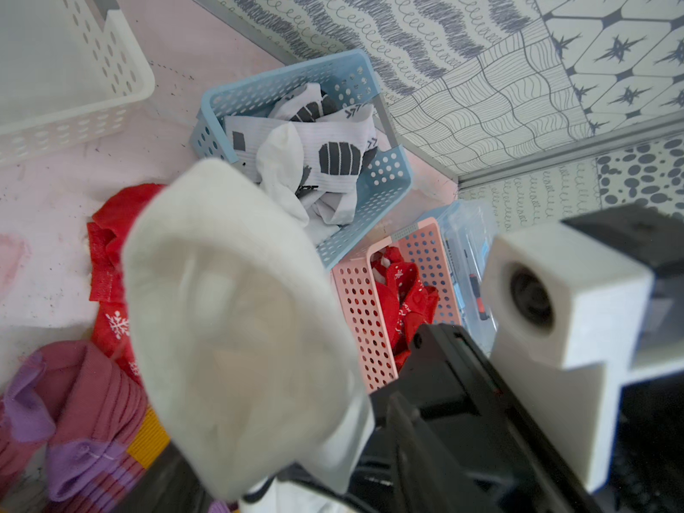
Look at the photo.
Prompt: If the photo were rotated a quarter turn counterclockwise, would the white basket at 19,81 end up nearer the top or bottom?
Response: Bottom.

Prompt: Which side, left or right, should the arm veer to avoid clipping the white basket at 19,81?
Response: Right.

